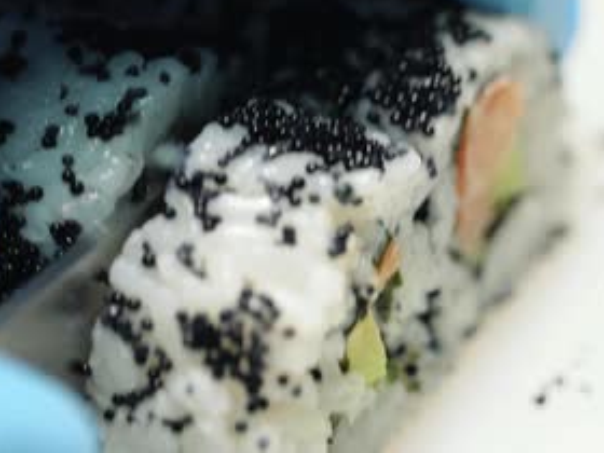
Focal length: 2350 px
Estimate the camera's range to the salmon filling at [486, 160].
About 24.8 cm from the camera.
